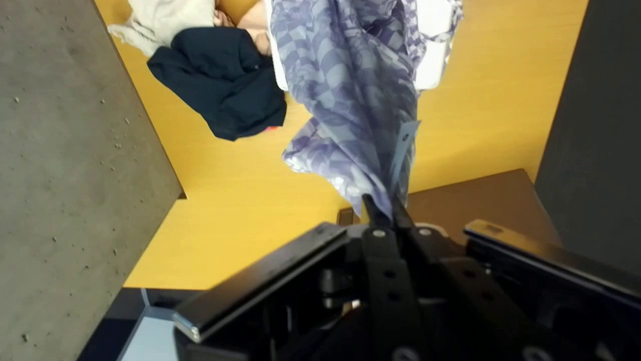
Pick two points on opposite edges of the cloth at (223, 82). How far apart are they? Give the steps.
True span: about 17.0 cm
Opposite edges: (196, 110), (256, 49)
Apparent span = sqrt((256 - 196)^2 + (110 - 49)^2) = 86 px
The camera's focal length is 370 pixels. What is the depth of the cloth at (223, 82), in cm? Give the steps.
Depth = focal length * true span / apparent span = 370 * 17.0 / 86 = 73.1 cm
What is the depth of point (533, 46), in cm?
67.7
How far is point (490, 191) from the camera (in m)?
0.824
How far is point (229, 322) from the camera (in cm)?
8.6
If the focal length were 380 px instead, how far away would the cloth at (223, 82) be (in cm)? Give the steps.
Depth = focal length * true span / apparent span = 380 * 17.0 / 86 = 75.1 cm
